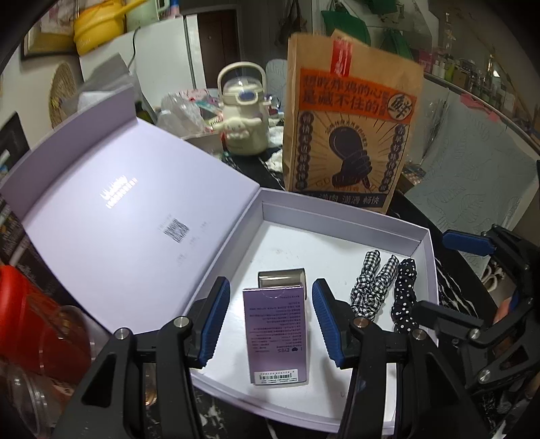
- Given 5 inches, is the gift box at (341, 209) nearer the camera than that? Yes or no?
- No.
- Report the depth value at the point at (333, 284). Tell me briefly.
- 8.8 inches.
- What depth does the camera see the grey case at (281, 277) at? Tell me briefly.
- About 7.2 inches.
- Is the point at (290, 221) farther from the camera than the point at (428, 194)? Yes or no?
- No.
- Range to the point at (190, 379)? Tell me briefly.
- 2.1 inches, roughly.
